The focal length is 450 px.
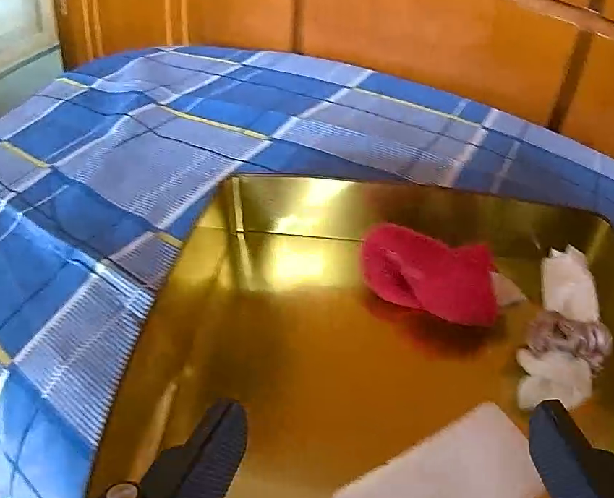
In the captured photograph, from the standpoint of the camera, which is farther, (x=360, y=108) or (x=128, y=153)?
(x=360, y=108)

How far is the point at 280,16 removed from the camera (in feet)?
2.026

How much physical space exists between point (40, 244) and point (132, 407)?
20.7 centimetres

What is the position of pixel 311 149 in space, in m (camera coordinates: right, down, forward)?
(0.002, -0.094, 0.416)

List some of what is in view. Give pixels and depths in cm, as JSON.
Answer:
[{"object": "blue plaid bed", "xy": [100, 183], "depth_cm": 38.3}, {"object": "gold tray", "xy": [274, 356], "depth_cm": 25.1}, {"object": "scrunchie", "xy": [563, 335], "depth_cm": 21.2}]

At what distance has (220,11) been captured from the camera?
67.2 cm

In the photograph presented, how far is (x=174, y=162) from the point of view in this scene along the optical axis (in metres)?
0.405

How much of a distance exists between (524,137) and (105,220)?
1.424ft

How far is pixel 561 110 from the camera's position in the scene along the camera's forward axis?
469 mm

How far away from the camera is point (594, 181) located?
0.393m

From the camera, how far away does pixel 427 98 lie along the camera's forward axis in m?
0.507

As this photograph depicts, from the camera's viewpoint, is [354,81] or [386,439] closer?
[386,439]

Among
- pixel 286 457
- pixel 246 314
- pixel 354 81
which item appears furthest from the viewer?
pixel 354 81

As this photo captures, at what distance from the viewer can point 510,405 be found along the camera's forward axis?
21.8 centimetres

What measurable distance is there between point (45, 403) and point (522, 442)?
0.269m

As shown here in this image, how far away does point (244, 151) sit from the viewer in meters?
0.418

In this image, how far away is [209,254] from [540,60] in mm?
443

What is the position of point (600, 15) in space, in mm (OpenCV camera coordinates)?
(317, -279, 374)
